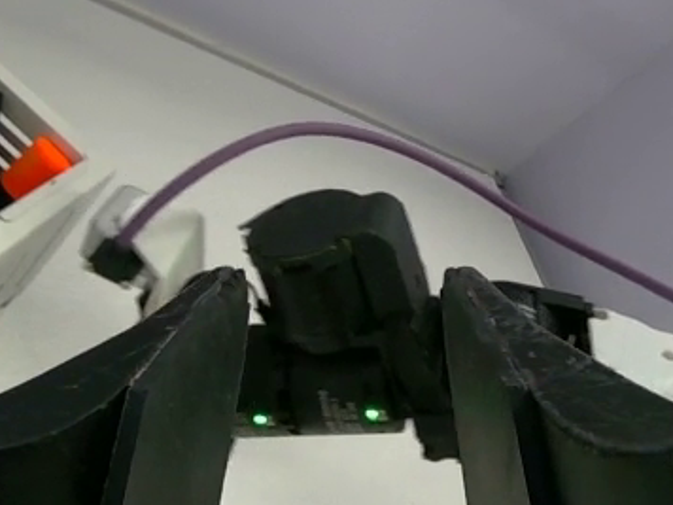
closer to camera (the surface at (394, 176) vs the surface at (545, 294)): surface at (545, 294)
the surface at (108, 485) camera depth (mm): 78
depth reading for the surface at (316, 99) (mm): 930
z offset the surface at (509, 180) from the surface at (399, 74) (mm): 219
Euclidean distance the surface at (316, 99) to the surface at (394, 176) (mm): 140
the surface at (588, 197) z distance from camera (mm): 1072
